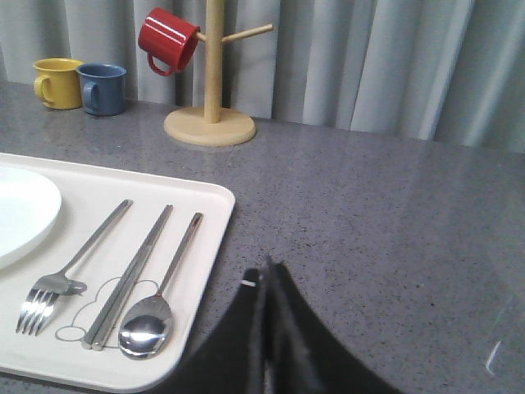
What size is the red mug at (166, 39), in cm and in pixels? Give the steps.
True size ≈ 9.1 cm
Opposite edges: (152, 69), (178, 17)
Size in pixels = √((178 - 152)² + (69 - 17)²) = 58 px
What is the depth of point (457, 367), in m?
0.306
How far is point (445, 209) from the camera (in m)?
0.506
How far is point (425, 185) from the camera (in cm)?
55.6
